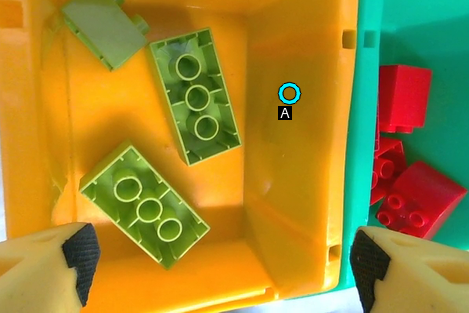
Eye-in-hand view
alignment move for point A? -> 31 mm right, 22 mm up
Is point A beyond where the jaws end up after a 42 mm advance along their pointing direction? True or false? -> true
